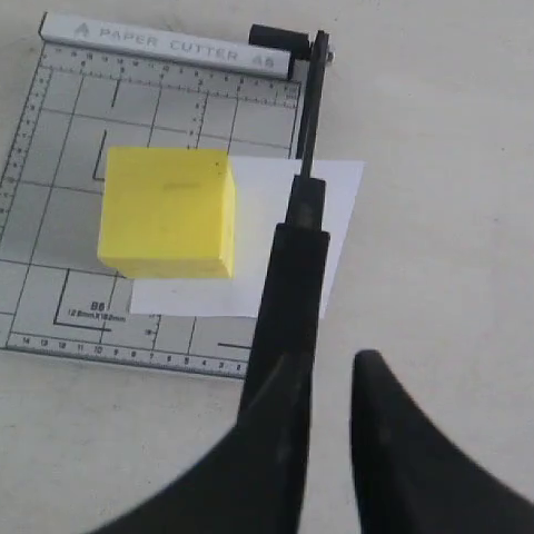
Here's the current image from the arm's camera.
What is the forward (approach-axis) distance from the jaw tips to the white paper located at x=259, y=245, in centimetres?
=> 21.6 cm.
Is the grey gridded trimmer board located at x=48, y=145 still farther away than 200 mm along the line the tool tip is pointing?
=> yes
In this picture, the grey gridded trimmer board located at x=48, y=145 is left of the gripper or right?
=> Pretty sure it's left.
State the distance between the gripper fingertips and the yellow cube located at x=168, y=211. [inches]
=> Looks like 7.3 in.
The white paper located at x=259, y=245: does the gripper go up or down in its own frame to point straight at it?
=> Shift down.
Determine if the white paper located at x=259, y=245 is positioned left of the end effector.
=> yes
